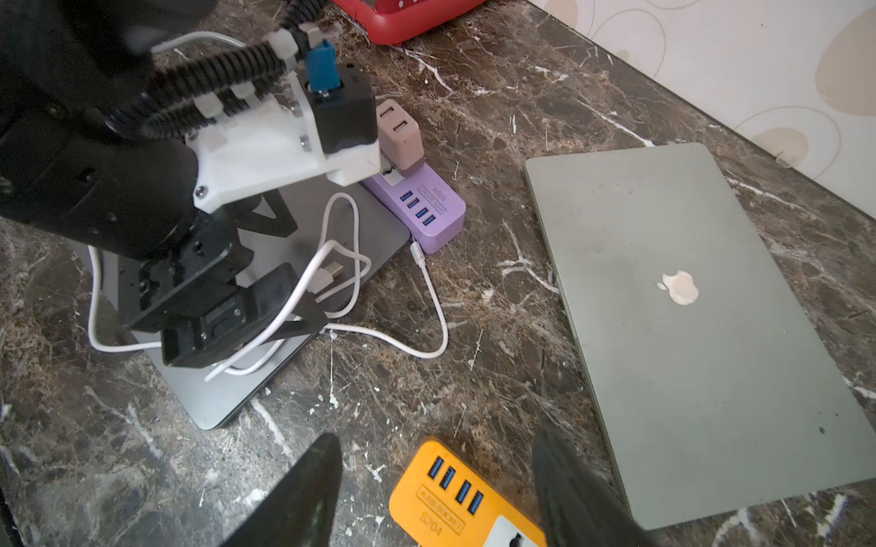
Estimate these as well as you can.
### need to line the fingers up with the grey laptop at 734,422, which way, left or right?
Right.

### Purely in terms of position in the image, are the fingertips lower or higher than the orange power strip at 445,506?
Higher.

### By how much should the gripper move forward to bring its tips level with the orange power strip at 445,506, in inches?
About 1.9 in.

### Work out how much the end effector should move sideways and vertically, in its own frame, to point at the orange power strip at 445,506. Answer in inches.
Right by 0.2 in / down by 4.8 in.

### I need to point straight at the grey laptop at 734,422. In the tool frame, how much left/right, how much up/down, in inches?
Right by 9.0 in / down by 4.5 in.

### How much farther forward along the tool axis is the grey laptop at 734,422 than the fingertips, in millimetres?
About 102 mm.

